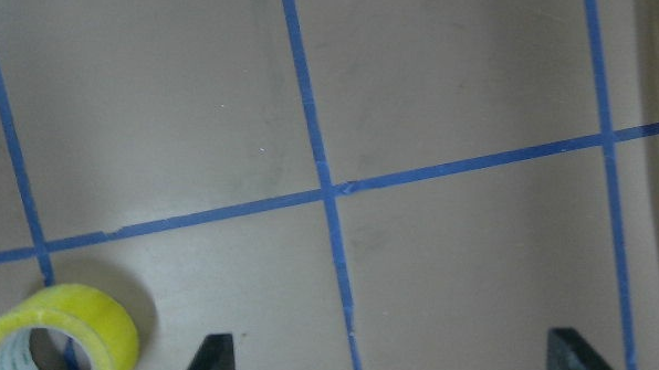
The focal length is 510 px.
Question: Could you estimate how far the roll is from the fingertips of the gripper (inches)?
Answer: 13

